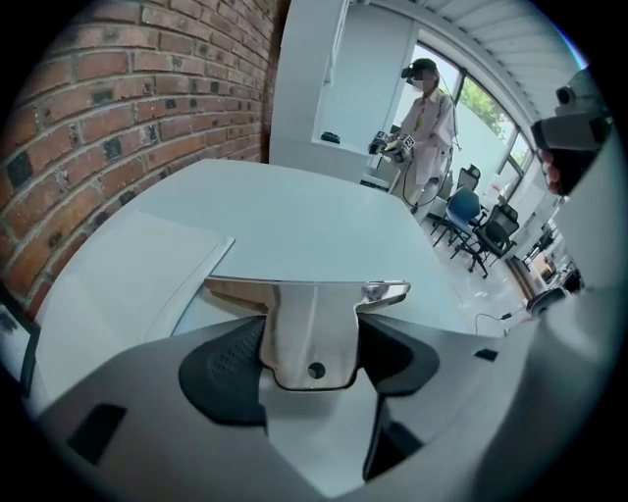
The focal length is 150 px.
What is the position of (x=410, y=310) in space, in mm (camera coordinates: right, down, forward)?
(105, 69, 136)

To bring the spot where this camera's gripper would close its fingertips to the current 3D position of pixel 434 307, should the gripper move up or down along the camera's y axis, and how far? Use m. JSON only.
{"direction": "down", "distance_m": 0.019}

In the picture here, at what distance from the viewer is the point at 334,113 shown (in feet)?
4.748

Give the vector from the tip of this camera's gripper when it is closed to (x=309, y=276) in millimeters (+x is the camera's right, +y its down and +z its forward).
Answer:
(-12, -24, 37)

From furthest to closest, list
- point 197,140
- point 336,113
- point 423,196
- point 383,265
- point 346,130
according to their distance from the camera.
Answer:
1. point 346,130
2. point 336,113
3. point 423,196
4. point 197,140
5. point 383,265

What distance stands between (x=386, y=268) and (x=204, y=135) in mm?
613

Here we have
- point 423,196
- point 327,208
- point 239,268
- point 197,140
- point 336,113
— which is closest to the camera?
point 239,268

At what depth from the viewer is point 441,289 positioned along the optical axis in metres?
0.162

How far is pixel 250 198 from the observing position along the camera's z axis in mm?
230

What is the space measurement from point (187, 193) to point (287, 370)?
12.31 inches

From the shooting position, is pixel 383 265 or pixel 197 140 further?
pixel 197 140

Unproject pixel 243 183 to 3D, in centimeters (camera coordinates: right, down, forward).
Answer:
(-13.9, -12.6, 26.5)

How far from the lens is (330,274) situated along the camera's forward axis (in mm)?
153

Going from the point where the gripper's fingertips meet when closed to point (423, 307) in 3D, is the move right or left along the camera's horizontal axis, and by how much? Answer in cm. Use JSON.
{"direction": "right", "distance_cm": 11.8}

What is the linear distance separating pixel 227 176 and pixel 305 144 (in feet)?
2.045

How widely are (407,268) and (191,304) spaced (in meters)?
0.246

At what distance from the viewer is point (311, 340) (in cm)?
7.2

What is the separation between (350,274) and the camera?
0.157 metres

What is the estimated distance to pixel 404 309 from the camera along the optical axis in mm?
135

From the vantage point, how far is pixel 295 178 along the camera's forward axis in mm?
319

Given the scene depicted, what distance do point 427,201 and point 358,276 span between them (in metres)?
1.125

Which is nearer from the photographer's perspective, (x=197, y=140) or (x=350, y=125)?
(x=197, y=140)

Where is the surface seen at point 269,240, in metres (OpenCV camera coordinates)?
(-0.052, -0.008, 0.170)

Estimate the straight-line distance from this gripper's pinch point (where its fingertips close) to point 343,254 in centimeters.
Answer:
8.6

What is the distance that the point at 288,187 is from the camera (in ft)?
0.920

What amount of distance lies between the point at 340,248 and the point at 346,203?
0.426 ft

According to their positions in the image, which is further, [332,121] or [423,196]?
[332,121]
